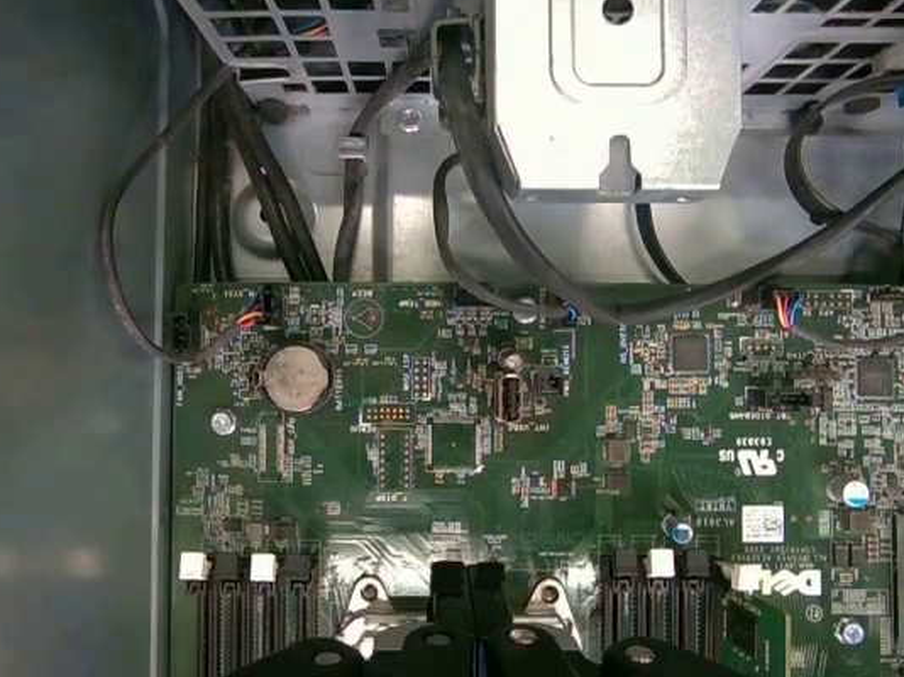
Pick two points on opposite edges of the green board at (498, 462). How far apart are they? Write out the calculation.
True span ≈ 22.6 cm
Endpoints: (175, 415), (890, 520)
Apparent span = √((890 − 175)² + (520 − 415)²) = 723 px
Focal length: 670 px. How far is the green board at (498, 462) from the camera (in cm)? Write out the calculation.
Depth = focal length × true span / apparent span = 670 × 22.6 / 723 = 20.9 cm
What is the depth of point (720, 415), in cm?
20.9
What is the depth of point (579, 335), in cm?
21.0
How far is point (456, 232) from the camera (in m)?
0.23
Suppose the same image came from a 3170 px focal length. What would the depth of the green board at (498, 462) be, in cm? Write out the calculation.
Depth = focal length × true span / apparent span = 3170 × 22.6 / 723 = 99.1 cm
